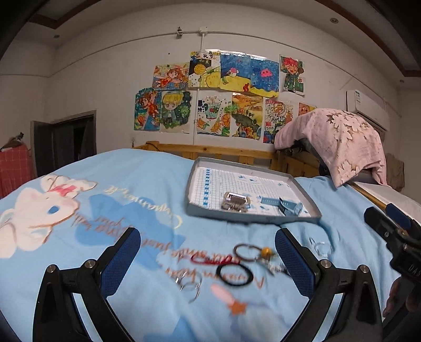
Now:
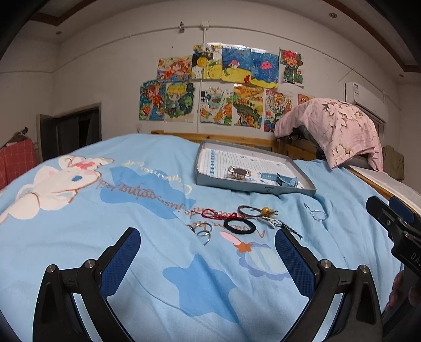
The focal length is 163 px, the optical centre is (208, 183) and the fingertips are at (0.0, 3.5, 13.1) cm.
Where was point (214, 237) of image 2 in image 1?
[204, 293]
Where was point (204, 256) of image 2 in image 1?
[190, 319]
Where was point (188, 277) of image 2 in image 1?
out of view
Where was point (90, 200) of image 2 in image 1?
[64, 241]
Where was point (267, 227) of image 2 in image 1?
[266, 273]
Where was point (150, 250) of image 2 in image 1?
[129, 308]
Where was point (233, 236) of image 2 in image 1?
[226, 291]
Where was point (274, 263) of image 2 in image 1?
[270, 330]
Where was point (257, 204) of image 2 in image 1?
[256, 240]
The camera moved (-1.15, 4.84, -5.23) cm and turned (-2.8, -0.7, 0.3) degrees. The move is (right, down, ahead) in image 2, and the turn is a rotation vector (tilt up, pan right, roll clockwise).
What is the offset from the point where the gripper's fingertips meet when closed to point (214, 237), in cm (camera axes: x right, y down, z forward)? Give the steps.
In image 1: (204, 293)
Lens distortion: too large to triangulate
Depth by eye ≈ 22.2 cm
Right of the camera ≈ 1.0 cm
Down from the camera ≈ 7.7 cm
From the fingertips = (right, down, depth) − fingertips = (1.0, 7.7, 22.2) − (0.0, 3.5, 13.1) = (1.0, 4.2, 9.1) cm
Would closing now pinch that exact spot? no
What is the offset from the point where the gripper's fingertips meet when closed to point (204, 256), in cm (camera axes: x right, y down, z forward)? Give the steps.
In image 1: (190, 319)
Lens distortion: too large to triangulate
Depth by eye ≈ 18.3 cm
Right of the camera ≈ -0.5 cm
Down from the camera ≈ 8.8 cm
From the fingertips = (right, down, depth) − fingertips = (-0.5, 8.8, 18.3) − (0.0, 3.5, 13.1) = (-0.5, 5.3, 5.2) cm
Would closing now pinch that exact spot? no
